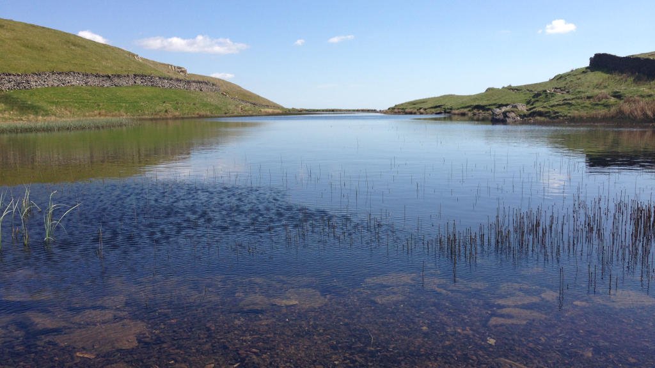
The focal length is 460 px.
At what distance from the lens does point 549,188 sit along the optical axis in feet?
78.2

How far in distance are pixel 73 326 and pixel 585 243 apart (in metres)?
14.5

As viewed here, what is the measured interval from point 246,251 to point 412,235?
572cm

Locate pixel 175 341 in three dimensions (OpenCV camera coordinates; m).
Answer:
(-2.96, 3.07, 8.89)

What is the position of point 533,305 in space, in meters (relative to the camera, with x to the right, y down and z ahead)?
(4.66, 2.76, 10.33)

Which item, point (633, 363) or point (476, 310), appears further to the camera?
point (476, 310)

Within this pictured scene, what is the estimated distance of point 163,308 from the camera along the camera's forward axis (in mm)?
10281

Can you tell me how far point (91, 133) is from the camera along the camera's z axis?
2522 inches

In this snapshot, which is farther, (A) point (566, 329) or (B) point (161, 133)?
(B) point (161, 133)

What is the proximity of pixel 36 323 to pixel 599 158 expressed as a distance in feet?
120

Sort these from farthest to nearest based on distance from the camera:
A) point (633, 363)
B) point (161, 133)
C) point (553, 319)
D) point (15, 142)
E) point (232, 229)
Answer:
point (161, 133) → point (15, 142) → point (232, 229) → point (553, 319) → point (633, 363)

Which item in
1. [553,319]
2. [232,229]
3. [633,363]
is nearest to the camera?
[633,363]

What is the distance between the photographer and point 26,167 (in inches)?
1233

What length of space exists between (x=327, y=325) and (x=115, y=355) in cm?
407

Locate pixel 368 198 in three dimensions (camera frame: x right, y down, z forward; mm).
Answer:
(1953, 692, 21969)

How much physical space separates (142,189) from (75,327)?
1548 centimetres

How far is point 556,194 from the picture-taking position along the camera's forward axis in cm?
2214

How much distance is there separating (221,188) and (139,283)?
13.0m

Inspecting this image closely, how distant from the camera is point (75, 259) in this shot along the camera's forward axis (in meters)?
13.5

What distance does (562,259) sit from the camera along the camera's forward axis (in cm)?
1334

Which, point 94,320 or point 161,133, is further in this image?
point 161,133

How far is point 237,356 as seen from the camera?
837 centimetres

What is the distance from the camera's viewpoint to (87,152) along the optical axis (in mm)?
40562
